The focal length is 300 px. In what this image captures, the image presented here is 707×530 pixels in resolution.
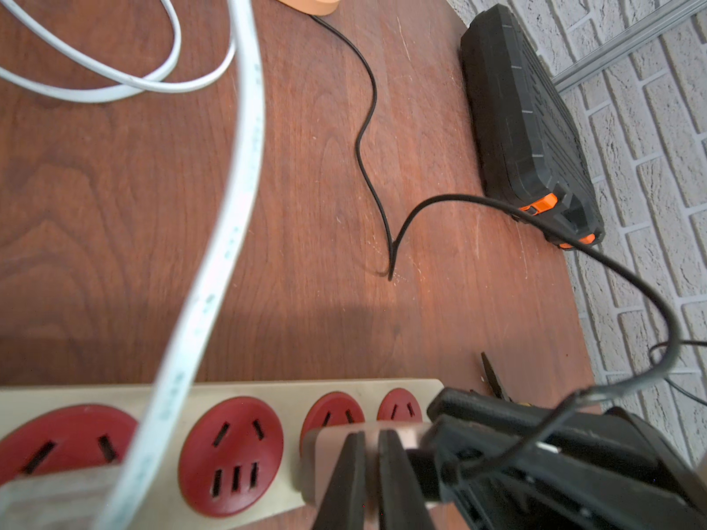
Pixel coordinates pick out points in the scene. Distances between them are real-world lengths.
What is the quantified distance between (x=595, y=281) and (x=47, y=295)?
0.774 meters

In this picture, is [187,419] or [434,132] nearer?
[187,419]

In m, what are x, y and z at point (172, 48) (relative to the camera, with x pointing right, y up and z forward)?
(-0.086, 0.098, 0.152)

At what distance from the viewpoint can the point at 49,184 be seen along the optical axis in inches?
4.47

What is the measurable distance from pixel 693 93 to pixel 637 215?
0.694 ft

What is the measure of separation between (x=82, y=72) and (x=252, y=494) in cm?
16.4

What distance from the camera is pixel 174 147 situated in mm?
142

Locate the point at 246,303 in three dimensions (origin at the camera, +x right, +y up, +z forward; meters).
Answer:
(-0.050, -0.017, 0.145)

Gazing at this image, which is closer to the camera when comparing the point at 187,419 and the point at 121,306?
the point at 187,419

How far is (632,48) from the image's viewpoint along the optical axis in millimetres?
565

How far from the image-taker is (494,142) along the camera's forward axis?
1.222 ft

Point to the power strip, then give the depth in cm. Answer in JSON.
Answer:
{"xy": [290, 389], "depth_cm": 11.8}

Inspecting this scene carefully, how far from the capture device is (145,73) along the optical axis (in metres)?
0.142

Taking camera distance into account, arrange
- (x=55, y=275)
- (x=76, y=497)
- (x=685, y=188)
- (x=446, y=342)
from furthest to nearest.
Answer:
(x=685, y=188)
(x=446, y=342)
(x=55, y=275)
(x=76, y=497)

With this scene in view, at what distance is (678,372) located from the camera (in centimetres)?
48.6

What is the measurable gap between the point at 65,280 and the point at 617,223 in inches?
30.89

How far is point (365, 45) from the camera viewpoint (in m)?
0.261

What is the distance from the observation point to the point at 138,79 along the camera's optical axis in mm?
135

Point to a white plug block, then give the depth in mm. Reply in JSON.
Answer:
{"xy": [322, 453], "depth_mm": 105}
